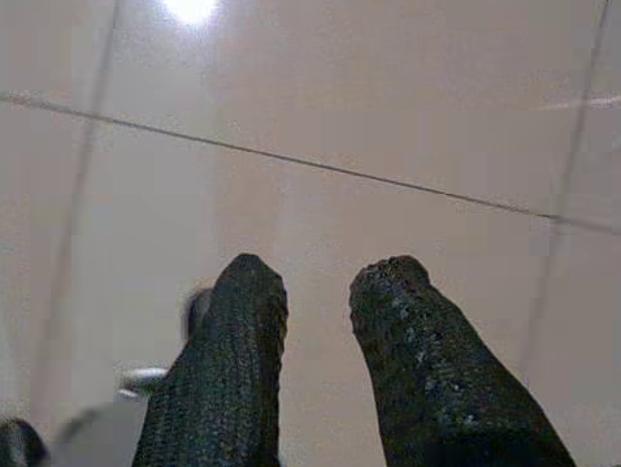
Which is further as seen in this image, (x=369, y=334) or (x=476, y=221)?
(x=476, y=221)

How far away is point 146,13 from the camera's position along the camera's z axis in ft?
2.094

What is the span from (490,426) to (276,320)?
0.033 m

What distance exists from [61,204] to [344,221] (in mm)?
344

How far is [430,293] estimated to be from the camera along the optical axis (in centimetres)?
8.6

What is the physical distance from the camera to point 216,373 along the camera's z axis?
65 mm

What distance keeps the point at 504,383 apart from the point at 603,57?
0.775m

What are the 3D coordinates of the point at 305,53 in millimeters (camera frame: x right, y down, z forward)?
(-6, -219, 653)

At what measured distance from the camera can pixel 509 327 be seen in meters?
0.685

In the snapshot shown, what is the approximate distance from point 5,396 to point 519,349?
0.640 metres

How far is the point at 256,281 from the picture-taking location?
85 millimetres

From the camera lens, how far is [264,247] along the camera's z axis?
0.636m

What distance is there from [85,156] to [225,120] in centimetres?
17.5

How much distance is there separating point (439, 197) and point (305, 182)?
0.558 feet

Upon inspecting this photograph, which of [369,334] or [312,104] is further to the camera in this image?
[312,104]

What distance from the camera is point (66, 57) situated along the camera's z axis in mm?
628

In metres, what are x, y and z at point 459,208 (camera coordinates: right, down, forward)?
(0.186, -0.031, 0.675)

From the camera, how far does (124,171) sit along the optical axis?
2.057 feet

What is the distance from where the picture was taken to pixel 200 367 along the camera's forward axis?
67mm

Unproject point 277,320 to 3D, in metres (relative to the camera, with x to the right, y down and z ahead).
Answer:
(-0.005, 0.013, 0.081)

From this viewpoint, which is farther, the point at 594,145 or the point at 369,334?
the point at 594,145
